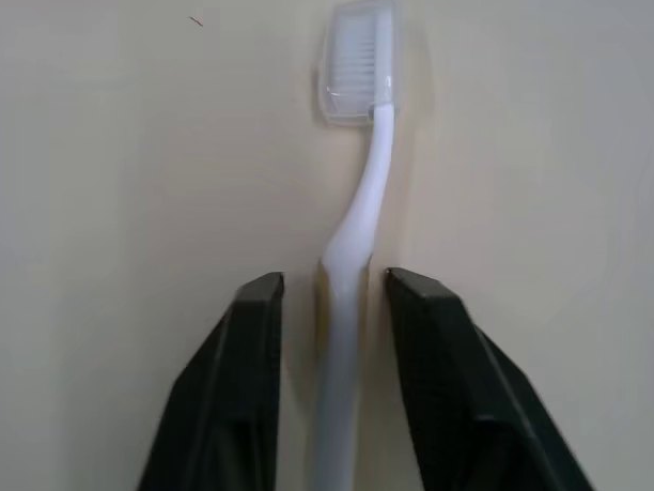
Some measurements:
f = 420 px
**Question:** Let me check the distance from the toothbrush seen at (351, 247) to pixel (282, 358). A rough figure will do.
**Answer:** 0.03m

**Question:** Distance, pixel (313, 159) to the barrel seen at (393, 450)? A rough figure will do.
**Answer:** Not in frame

